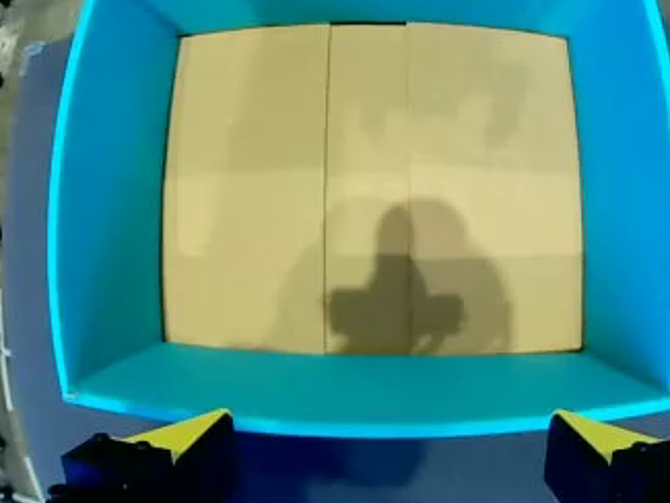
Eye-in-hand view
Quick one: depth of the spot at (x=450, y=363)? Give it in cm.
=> That's 30.6 cm.
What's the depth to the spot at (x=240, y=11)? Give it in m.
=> Estimated at 0.322 m.
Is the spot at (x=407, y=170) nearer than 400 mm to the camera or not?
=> yes
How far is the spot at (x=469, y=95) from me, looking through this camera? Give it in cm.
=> It's about 32.8 cm away.
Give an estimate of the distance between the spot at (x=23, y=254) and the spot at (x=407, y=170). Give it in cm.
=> Looks like 41.1 cm.
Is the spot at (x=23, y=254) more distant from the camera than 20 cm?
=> yes
